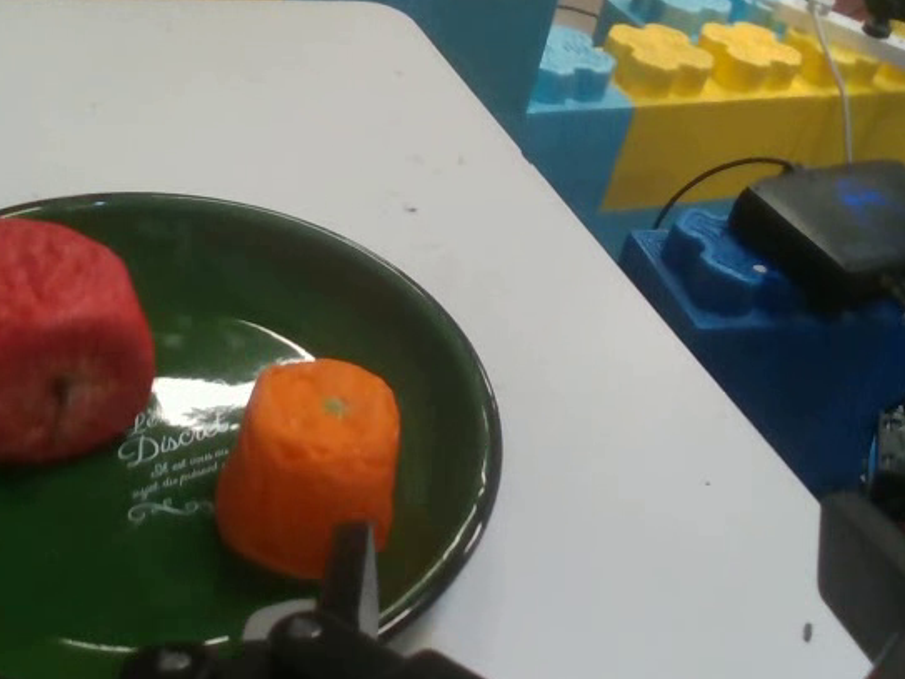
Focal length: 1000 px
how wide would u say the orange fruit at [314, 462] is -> about 5.2 centimetres
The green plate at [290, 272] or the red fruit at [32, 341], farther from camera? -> the green plate
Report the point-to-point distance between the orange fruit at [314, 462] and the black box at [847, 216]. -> about 79.4 centimetres
